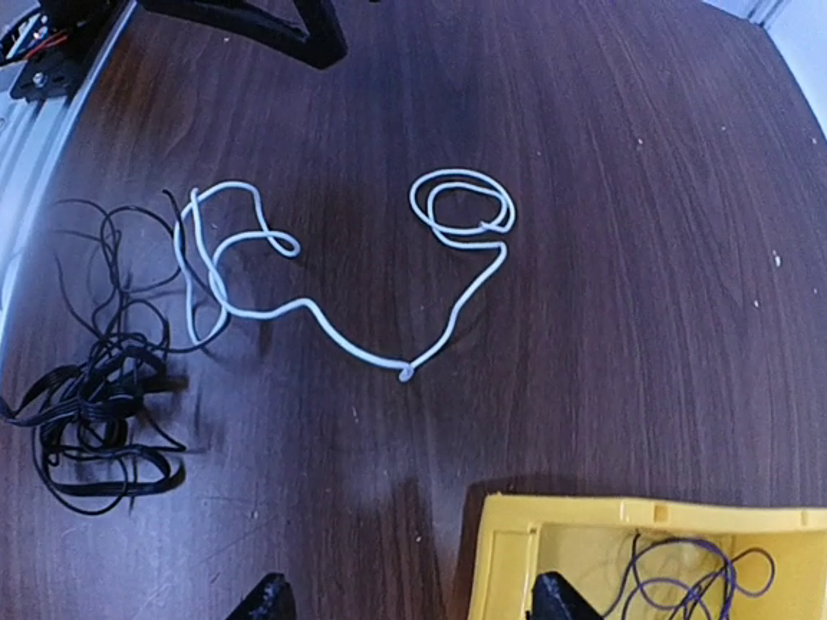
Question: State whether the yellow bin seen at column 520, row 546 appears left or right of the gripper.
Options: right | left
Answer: right

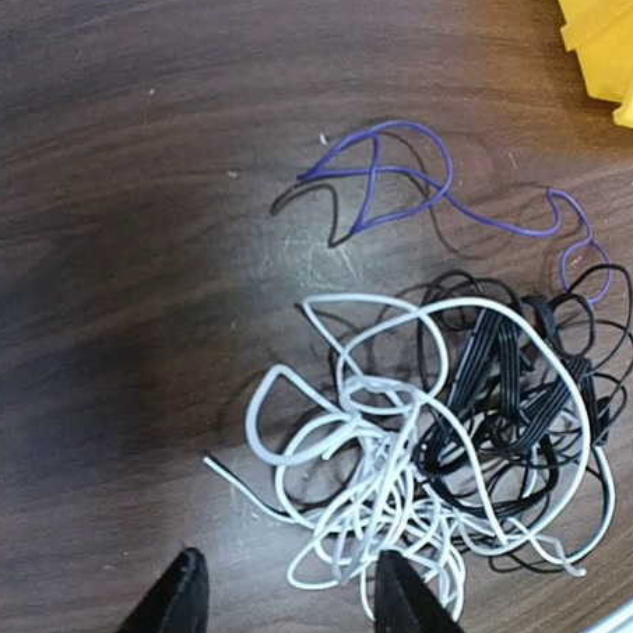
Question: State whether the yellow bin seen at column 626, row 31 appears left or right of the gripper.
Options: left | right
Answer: right

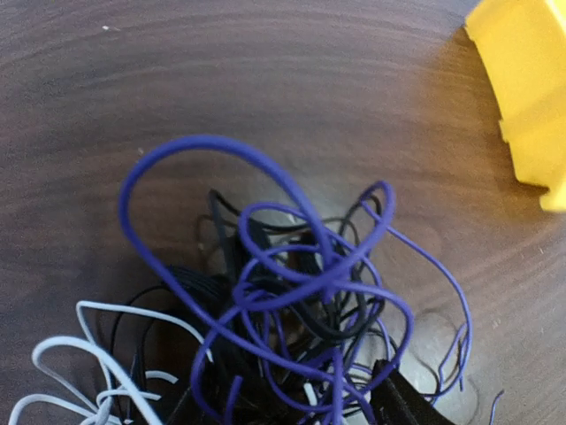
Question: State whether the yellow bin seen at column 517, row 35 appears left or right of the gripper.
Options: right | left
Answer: right

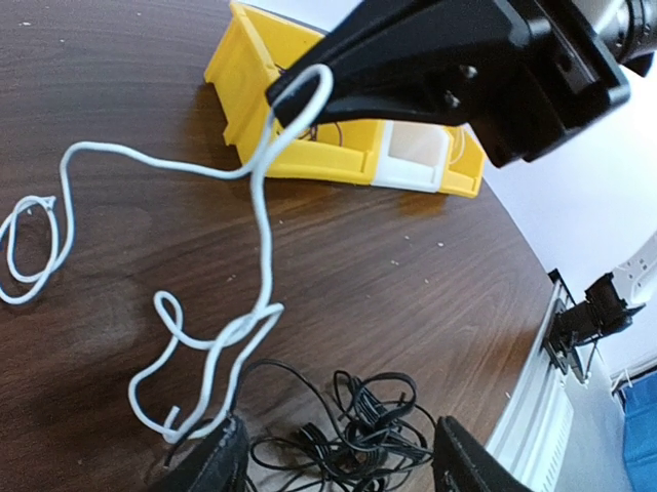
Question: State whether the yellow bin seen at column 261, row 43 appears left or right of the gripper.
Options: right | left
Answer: left

